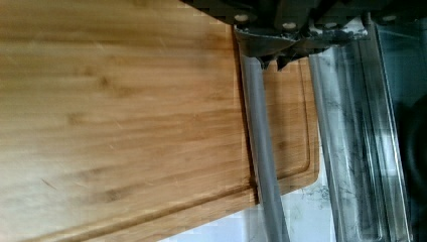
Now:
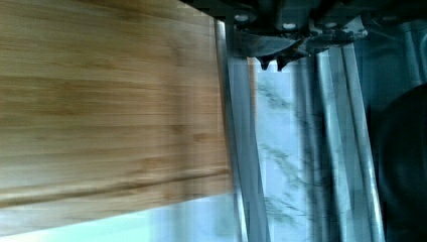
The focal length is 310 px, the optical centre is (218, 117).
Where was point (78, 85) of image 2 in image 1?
[206, 115]
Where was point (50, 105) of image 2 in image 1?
[192, 134]
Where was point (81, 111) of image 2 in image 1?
[210, 136]
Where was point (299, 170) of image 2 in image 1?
[350, 161]
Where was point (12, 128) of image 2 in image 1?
[172, 155]
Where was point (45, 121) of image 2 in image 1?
[191, 147]
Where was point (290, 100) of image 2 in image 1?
[339, 101]
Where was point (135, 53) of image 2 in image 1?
[238, 83]
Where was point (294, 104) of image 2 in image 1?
[342, 104]
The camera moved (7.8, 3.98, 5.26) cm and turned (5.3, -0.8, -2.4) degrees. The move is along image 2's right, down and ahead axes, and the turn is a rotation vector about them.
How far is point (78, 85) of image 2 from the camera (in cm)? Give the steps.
Match in image 1: (206, 115)
Lens distortion: small
With the camera's turn undone = (206, 115) rotated by (-5.3, 0.8, 2.4) degrees = (210, 143)
Disparity in x = 210 − 78 = 132 px
Pixels from centre = 210 − 218 = -8 px
Depth = (focal length × move right − pixels from centre × move ahead) / disparity = (310 × 7.8 − (-8) × 5.26) / 132 = (2418 − (-42.08)) / 132 = 2460.08 / 132 = 18.6 cm
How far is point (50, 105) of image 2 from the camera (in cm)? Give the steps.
Match in image 1: (192, 134)
Lens distortion: small
With the camera's turn undone = (192, 134) rotated by (-5.3, 0.8, 2.4) degrees = (195, 162)
Disparity in x = 195 − 50 = 145 px
Pixels from centre = 195 − 218 = -23 px
Depth = (focal length × move right − pixels from centre × move ahead) / disparity = (310 × 7.8 − (-23) × 5.26) / 145 = (2418 − (-120.98)) / 145 = 2538.98 / 145 = 17.5 cm
